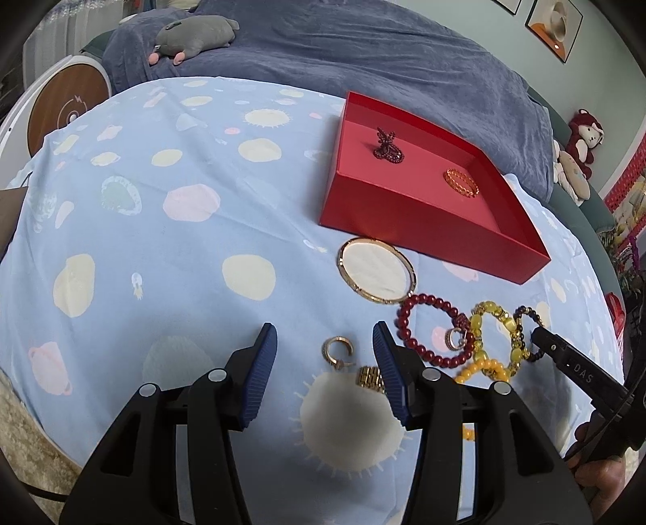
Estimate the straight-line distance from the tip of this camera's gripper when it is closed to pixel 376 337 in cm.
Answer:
3.0

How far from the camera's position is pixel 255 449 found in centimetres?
9.1

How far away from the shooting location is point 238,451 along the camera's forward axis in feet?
0.289

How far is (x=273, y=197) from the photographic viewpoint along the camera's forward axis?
192 millimetres

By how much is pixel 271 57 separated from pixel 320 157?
0.892 meters

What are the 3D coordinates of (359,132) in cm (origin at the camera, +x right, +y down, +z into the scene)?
(4.9, -18.0, 30.9)

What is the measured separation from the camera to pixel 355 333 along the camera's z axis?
0.142 m

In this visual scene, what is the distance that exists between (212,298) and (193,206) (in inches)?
3.14

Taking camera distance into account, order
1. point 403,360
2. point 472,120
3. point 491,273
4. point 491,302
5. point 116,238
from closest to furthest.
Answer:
point 403,360 → point 116,238 → point 491,302 → point 491,273 → point 472,120

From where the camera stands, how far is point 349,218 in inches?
6.92

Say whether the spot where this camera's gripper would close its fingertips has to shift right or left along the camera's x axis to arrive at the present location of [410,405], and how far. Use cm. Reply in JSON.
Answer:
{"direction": "right", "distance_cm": 2.8}

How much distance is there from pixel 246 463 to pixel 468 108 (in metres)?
1.422

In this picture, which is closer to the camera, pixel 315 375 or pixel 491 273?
pixel 315 375

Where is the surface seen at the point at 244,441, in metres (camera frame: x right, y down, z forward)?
(-0.038, 0.085, 0.092)

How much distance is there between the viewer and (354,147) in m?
0.277

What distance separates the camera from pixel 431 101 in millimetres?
833

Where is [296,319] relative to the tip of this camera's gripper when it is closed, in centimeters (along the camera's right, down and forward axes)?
(-1.5, -0.2, 0.8)

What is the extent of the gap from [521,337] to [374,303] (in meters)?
0.154

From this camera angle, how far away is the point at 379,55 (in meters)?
0.848

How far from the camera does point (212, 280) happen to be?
0.450ft

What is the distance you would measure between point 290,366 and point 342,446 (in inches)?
2.04

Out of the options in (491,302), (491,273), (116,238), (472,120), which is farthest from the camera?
(472,120)

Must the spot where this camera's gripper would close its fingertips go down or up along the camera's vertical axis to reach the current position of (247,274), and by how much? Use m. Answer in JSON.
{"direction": "up", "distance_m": 0.028}

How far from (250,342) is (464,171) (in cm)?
40.2

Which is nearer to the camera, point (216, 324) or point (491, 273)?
point (216, 324)

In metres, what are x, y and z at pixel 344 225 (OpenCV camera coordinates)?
(0.015, -0.028, 0.182)
